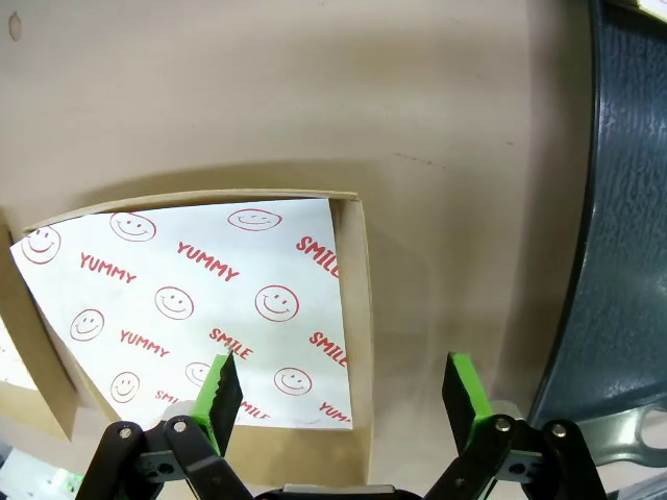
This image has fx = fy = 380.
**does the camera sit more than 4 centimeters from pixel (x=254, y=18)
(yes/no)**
yes

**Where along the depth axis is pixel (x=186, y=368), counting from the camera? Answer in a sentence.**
The depth is 17 centimeters.

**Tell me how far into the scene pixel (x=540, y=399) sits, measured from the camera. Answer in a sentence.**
The depth is 14 centimeters.

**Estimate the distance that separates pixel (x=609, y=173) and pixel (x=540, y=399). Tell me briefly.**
About 10 centimeters apart.

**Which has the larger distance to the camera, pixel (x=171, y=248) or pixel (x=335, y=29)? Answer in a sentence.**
Pixel (x=171, y=248) lies farther out.

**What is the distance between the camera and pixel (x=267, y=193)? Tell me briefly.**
12 centimeters, roughly.

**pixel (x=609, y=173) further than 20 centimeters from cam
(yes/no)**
no

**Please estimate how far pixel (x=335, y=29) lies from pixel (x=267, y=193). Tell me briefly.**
About 6 centimeters.

